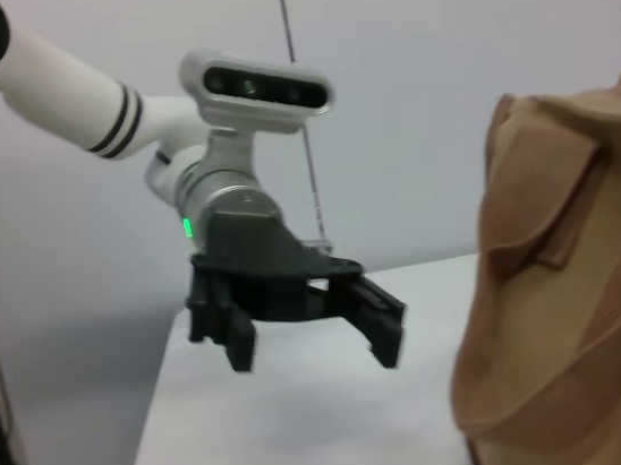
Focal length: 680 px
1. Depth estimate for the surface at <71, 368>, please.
Approx. 860 mm
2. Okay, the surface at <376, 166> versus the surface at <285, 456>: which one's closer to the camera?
The surface at <285, 456>
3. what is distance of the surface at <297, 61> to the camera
Approx. 822 mm
